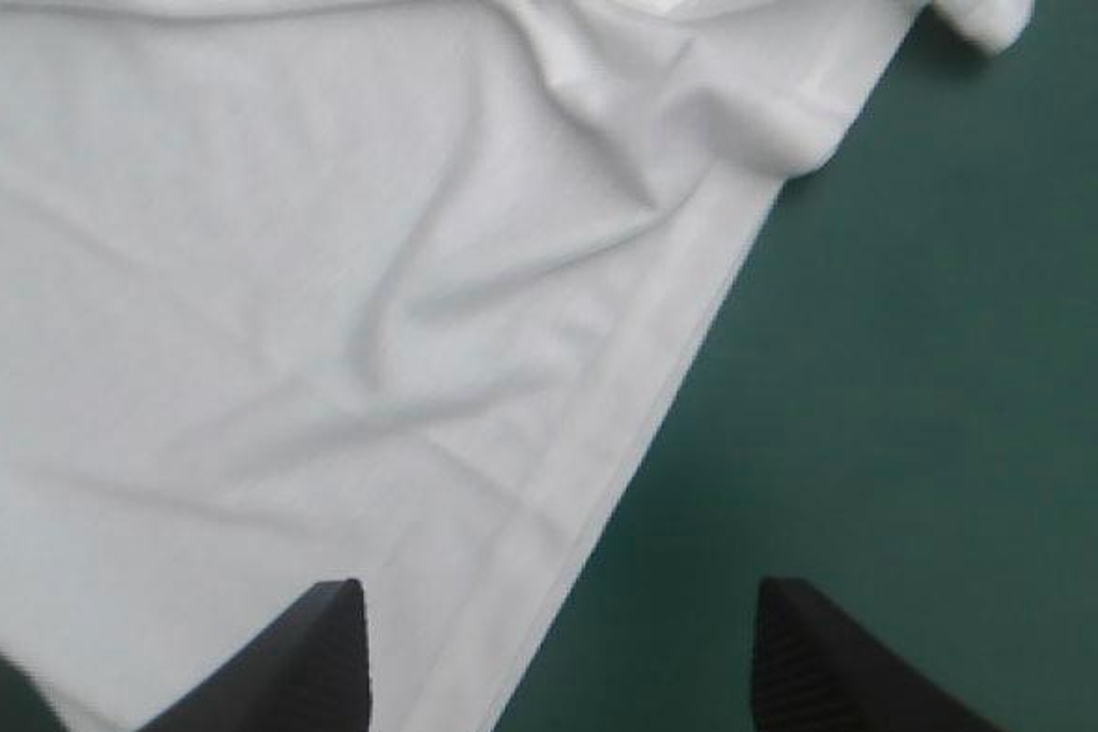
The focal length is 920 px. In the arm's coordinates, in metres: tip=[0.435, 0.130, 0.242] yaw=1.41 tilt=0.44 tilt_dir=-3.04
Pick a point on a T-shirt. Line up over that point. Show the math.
T-shirt: at (284, 354)
Spot straight below the gripper: (609, 543)
Gap right in the image ≈ -0.104 m
Gap up in the image ≈ 0.057 m
Image right, in the arm's axes = (cos(yaw), sin(yaw)) = (cos(1.41), sin(1.41)) = (0.160, 0.987)
Image up, in the arm's axes = (-sin(yaw), cos(yaw)) = (-0.987, 0.160)
Move = gap right * image right + gap up * image up = -0.104 * (0.160, 0.987) + 0.057 * (-0.987, 0.160) = (-0.073, -0.094) m
Target = tip + move = (0.435, 0.130) + (-0.073, -0.094) = (0.362, 0.036) m
Distance to move = sqrt((-0.073)^2 + (-0.094)^2) = 0.119 m
Already lined up (within 0.02 m)? 0.119 >= 0.02, so no
